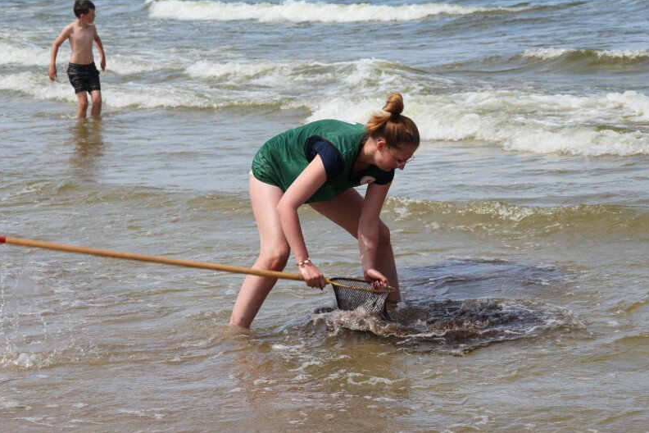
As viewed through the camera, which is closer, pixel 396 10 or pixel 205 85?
pixel 205 85

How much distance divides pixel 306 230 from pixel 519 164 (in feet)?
14.1

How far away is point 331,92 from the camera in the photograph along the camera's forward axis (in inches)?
1097

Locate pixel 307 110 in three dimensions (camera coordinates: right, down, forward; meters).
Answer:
(-0.24, -1.50, 25.62)

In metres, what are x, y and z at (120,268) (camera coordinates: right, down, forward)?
(-1.37, 0.35, 12.23)

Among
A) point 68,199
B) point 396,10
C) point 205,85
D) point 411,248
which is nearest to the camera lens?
point 411,248

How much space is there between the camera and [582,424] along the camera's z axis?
7238 millimetres

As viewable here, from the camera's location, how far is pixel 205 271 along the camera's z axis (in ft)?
40.0

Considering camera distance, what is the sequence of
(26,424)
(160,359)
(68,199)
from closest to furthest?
(26,424), (160,359), (68,199)

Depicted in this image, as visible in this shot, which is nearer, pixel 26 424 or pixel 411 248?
pixel 26 424

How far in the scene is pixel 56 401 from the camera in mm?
8086

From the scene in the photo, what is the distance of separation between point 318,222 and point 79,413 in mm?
6534

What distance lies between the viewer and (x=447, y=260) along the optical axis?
1227 cm

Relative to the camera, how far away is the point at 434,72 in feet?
99.8

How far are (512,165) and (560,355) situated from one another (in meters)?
8.92

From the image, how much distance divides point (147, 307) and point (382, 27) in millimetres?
37664

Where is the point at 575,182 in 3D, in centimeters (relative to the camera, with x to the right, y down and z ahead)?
(217, -29, 1570)

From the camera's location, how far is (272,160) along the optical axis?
9.36 m

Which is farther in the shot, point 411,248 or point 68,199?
point 68,199

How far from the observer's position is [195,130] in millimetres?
22797

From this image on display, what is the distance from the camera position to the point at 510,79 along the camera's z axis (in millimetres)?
28890

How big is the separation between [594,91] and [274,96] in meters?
5.07

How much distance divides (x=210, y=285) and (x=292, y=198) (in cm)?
296
